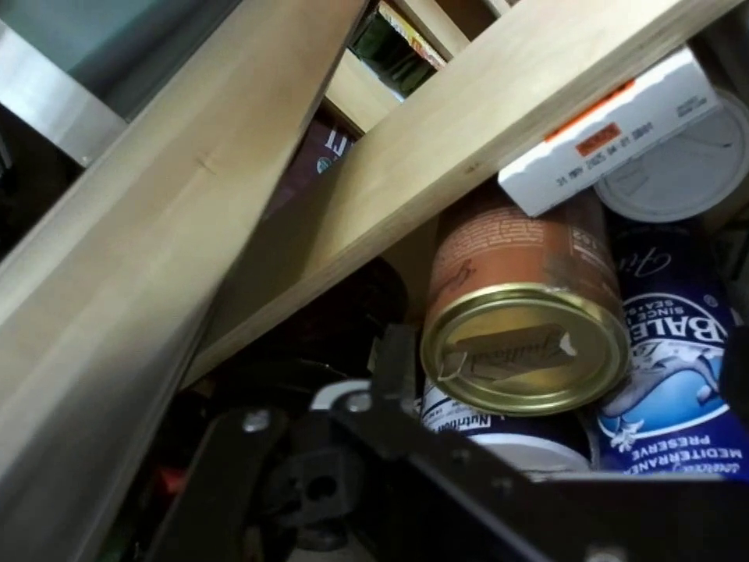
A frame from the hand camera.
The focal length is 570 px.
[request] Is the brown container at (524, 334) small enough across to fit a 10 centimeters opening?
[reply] yes
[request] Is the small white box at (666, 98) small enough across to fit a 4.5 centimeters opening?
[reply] yes
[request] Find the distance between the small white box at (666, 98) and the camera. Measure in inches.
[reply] 6.9 inches
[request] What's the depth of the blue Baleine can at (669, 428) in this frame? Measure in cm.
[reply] 20.8 centimeters
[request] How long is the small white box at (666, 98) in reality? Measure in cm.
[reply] 7.1 centimeters
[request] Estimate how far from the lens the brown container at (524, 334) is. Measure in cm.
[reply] 20.5 centimeters
